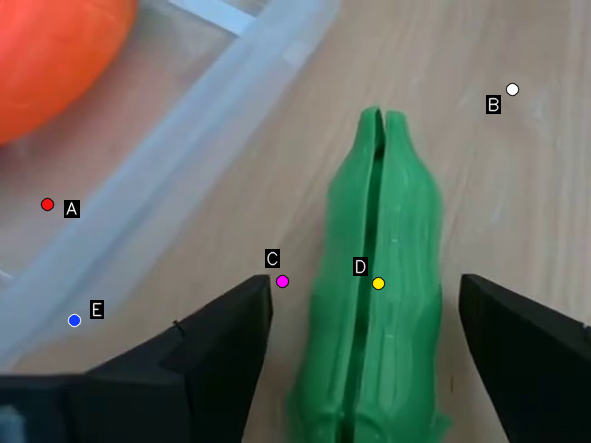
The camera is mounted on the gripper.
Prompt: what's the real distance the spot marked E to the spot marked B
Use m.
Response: 0.151

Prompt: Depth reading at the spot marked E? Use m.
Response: 0.101

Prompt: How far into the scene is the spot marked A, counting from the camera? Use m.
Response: 0.112

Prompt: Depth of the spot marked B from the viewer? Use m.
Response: 0.133

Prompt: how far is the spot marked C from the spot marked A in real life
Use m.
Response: 0.067

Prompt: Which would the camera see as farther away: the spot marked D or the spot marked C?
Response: spot marked C

